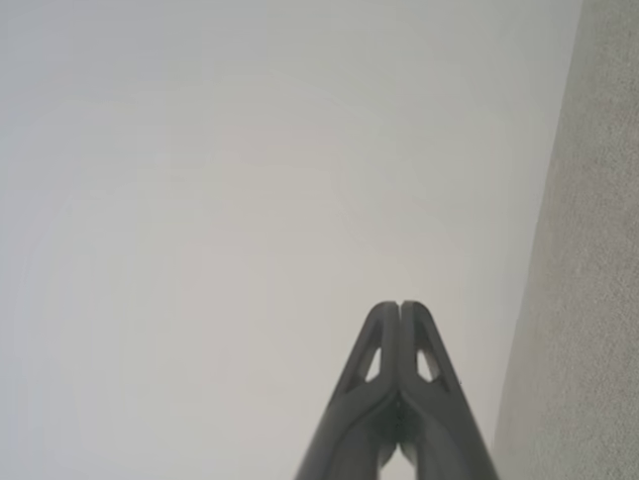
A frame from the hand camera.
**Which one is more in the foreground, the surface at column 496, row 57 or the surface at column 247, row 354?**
The surface at column 496, row 57

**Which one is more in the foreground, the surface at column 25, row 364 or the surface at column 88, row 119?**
The surface at column 88, row 119

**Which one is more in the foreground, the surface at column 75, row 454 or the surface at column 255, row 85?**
The surface at column 255, row 85

